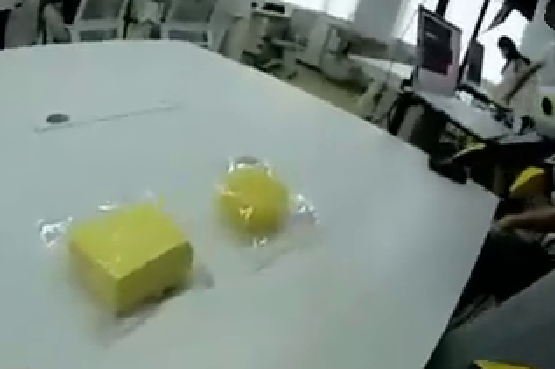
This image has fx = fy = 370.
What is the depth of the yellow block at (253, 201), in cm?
40.8
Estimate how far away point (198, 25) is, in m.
2.936
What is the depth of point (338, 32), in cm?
468.1
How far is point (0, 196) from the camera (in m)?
0.343
